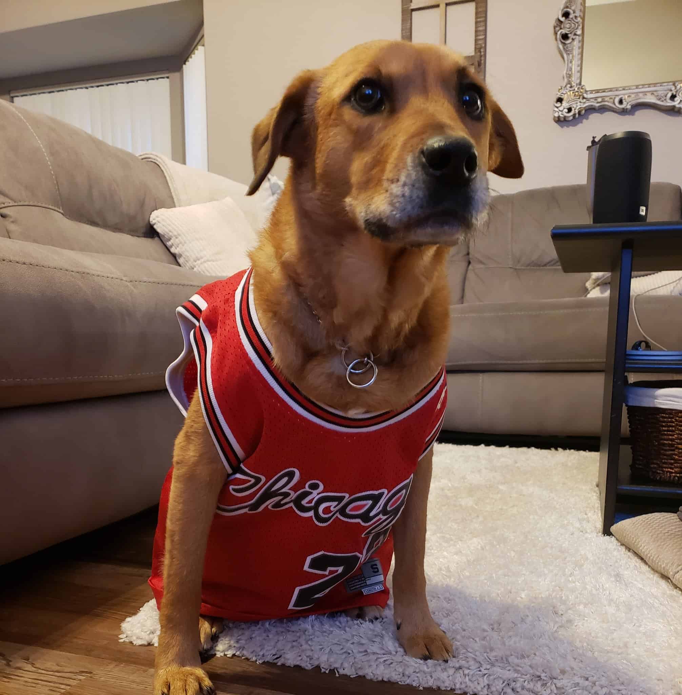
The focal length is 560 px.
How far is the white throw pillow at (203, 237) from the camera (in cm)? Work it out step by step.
Opposite edges: (154, 229), (254, 229)
Physical size ~ 33.9 cm
Size in pixels = 254 - 154 = 100 px
Depth = focal length * physical size / size in pixels = 560 * 33.9 / 100 = 189.8 cm
